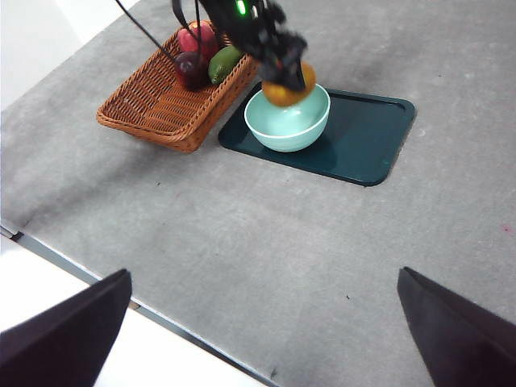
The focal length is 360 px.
In this photo, the way the basket located at (151, 106) must go, left or right, to reach the bowl located at (284, 129) is right.
Vertical direction of the red fruit located at (190, 66) from the bowl located at (284, 129) in the frame: up
In image terms, the vertical direction the bowl located at (284, 129) must move to reach the green fruit located at (228, 56) is up.
Which way the bowl located at (284, 129) moves to reach the red fruit located at (190, 66), left or right in the image: left.
Shifting the green fruit located at (228, 56) onto where the basket located at (151, 106) is means going, along the camera's axes, 14.3 cm to the left, 7.3 cm down and 4.4 cm forward.
